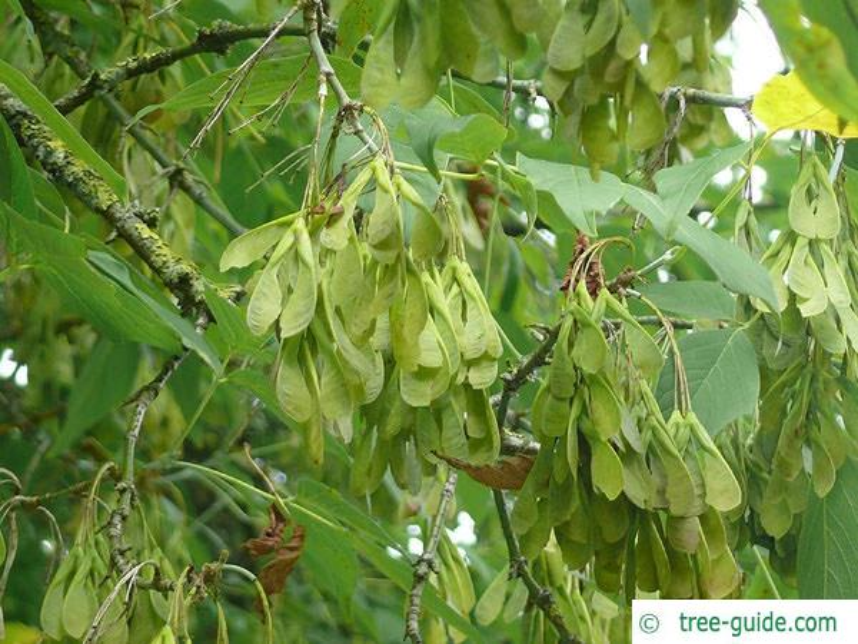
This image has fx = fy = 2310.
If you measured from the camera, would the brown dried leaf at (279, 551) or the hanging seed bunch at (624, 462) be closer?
the hanging seed bunch
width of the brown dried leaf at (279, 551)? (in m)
approx. 0.019 meters
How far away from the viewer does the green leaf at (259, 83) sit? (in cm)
approx. 77.3 centimeters
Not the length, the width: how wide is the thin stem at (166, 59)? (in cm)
approx. 0.7 centimeters
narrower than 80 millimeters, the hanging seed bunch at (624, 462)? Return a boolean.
true
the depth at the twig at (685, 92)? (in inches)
approx. 32.7 inches
